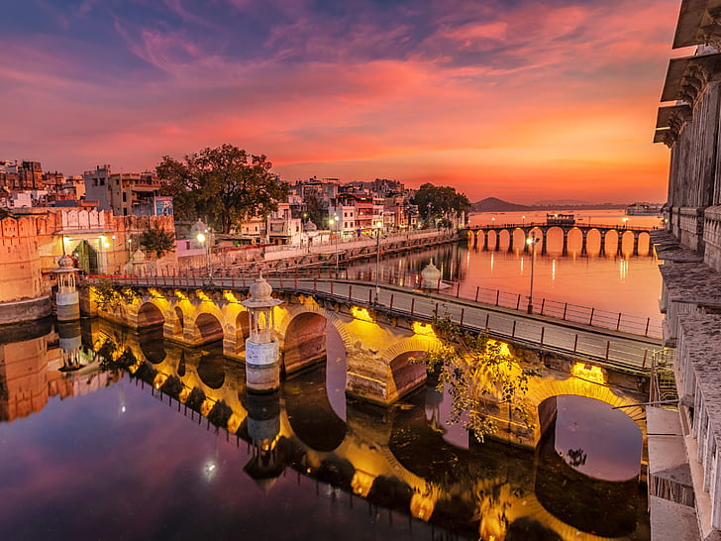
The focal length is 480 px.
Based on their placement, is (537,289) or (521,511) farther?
(537,289)

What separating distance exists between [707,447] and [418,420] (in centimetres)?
1805

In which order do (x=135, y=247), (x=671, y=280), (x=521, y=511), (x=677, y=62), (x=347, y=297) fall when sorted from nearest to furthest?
(x=671, y=280), (x=677, y=62), (x=521, y=511), (x=347, y=297), (x=135, y=247)

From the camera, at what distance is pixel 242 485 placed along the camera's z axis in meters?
17.0

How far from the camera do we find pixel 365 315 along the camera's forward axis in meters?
21.0

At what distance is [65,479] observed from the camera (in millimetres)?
17078

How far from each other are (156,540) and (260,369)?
9.53 m

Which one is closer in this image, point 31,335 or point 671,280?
point 671,280

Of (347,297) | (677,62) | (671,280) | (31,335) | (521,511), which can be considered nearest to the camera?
(671,280)

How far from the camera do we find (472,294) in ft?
169

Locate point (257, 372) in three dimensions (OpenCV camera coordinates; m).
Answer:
(-4.94, 4.85, 22.88)

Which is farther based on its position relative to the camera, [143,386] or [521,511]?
[143,386]

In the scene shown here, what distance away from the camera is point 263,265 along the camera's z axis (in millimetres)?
54000

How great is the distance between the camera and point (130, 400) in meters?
24.2

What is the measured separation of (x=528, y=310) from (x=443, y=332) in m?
5.00

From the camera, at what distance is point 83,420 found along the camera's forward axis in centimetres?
2205

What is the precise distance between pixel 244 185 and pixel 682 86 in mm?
50411

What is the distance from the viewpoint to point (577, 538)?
44.9ft

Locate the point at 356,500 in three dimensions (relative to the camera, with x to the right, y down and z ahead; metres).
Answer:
(-0.15, 7.72, 16.06)

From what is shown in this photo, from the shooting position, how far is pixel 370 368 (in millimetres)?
21531

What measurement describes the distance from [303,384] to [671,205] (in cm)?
1803

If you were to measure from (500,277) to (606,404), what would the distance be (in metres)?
40.2

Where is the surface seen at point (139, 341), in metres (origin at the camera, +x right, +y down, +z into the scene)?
(-15.30, 4.89, 33.09)
